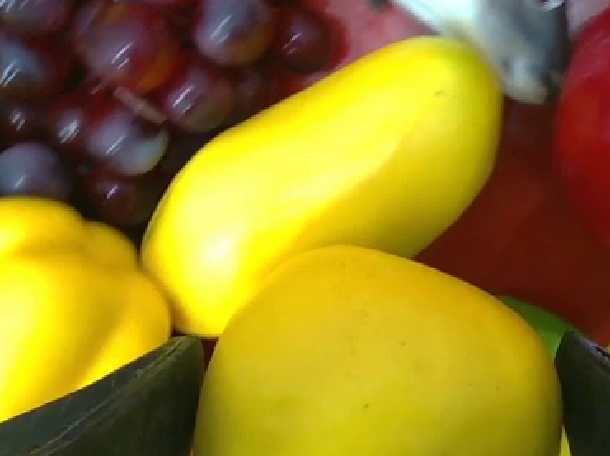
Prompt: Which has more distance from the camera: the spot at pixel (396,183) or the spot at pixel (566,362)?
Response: the spot at pixel (396,183)

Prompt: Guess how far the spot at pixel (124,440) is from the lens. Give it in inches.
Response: roughly 4 inches

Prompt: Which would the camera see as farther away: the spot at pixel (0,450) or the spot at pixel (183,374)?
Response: the spot at pixel (183,374)

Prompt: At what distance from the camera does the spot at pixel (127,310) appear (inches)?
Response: roughly 7 inches

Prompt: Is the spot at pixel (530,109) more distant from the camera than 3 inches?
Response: yes

